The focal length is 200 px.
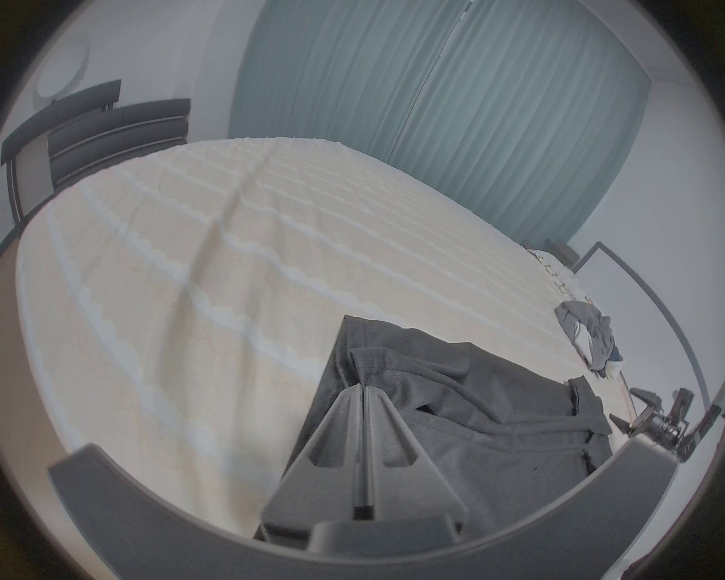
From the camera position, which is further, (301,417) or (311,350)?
(311,350)

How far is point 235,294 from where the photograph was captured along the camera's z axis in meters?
0.145

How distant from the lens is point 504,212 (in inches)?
50.88

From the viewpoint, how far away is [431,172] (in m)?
1.296

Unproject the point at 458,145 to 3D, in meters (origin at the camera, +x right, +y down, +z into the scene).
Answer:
(0.696, -1.044, 1.119)

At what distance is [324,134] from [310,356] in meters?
1.751

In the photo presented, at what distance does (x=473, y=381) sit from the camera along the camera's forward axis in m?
0.166

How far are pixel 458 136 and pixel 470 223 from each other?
886mm

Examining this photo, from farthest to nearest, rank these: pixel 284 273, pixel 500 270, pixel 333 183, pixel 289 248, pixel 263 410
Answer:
pixel 500 270 > pixel 333 183 > pixel 289 248 > pixel 284 273 > pixel 263 410

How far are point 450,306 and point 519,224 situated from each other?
169.0 cm

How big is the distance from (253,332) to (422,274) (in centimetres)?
23.0

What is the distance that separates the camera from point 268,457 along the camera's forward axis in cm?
8.3

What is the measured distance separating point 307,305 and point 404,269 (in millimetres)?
153

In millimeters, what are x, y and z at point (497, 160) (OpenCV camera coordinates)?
(995, -954, 1089)

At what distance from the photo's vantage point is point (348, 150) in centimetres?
92.7

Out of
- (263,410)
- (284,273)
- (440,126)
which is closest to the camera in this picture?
(263,410)

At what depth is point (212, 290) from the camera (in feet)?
0.453

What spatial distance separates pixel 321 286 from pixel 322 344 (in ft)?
0.203

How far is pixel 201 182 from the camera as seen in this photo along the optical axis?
9.06 inches

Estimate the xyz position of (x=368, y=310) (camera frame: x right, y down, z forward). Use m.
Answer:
(0.007, 0.019, 0.192)

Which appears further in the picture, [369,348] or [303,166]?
[303,166]

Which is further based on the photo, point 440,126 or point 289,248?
point 440,126

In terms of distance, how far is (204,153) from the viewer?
297 millimetres
